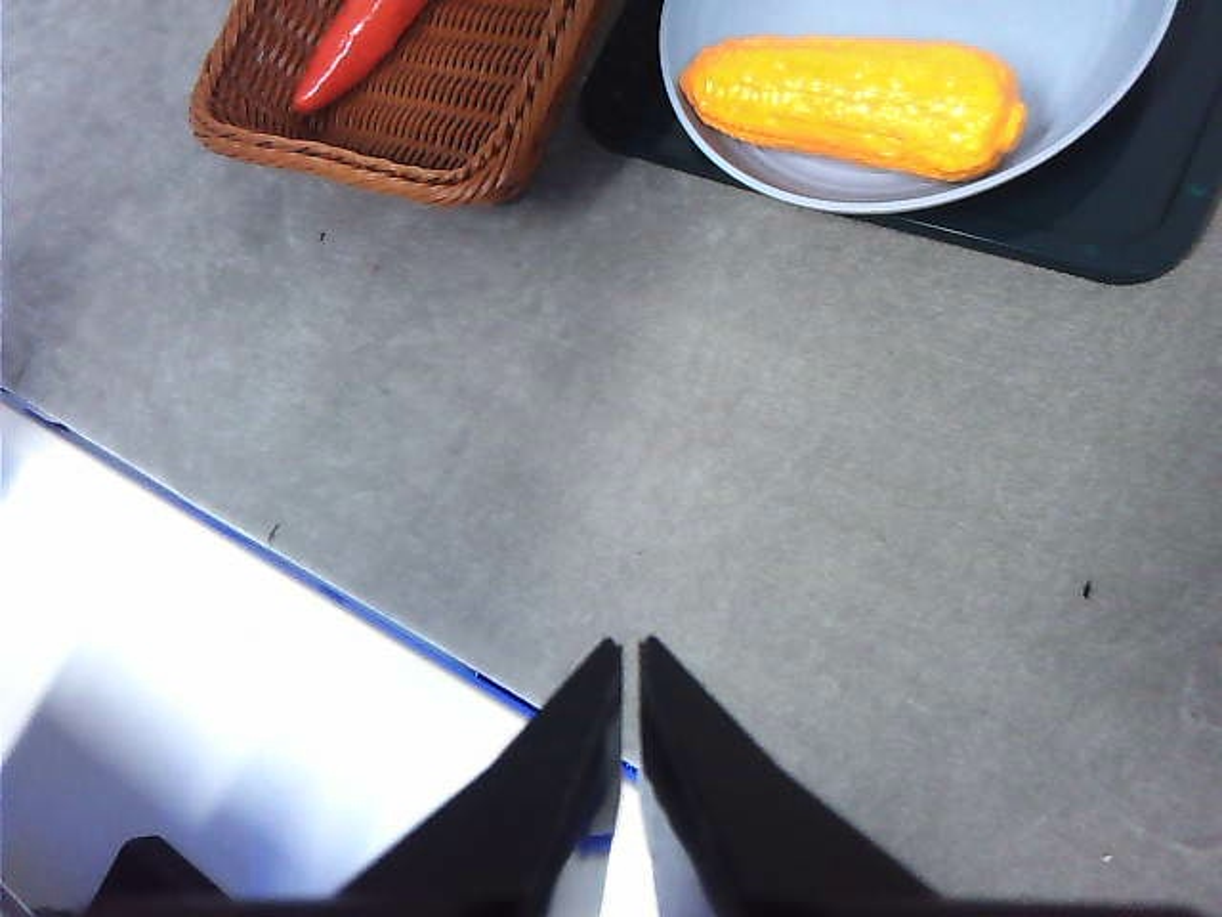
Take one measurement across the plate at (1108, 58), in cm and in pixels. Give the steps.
Physical size ≈ 16.4 cm
Edges: (673, 107), (1112, 107)
Apparent size = 1112 - 673 = 439 px
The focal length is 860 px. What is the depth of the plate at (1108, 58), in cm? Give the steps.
Distance from the camera = focal length · physical size / apparent size = 860 · 16.4 / 439 = 32.1 cm
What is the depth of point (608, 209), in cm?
39.8
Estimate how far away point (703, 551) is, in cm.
34.0
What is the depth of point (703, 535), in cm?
34.2
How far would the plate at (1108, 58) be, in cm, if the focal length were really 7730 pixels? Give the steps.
Distance from the camera = focal length · physical size / apparent size = 7730 · 16.4 / 439 = 288.8 cm
